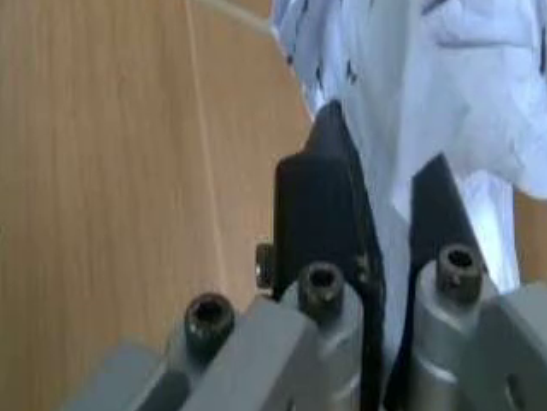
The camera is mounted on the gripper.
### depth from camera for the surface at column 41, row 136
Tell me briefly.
Maybe 28.8 cm.

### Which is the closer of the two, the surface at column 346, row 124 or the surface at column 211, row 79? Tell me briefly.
The nearer one is the surface at column 346, row 124.

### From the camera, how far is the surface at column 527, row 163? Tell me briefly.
Its depth is about 15.3 cm.

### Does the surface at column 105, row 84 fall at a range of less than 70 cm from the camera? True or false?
True

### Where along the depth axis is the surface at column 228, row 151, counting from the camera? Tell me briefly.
Close to 23.5 cm.

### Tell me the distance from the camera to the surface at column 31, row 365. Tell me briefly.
Roughly 26.5 cm.

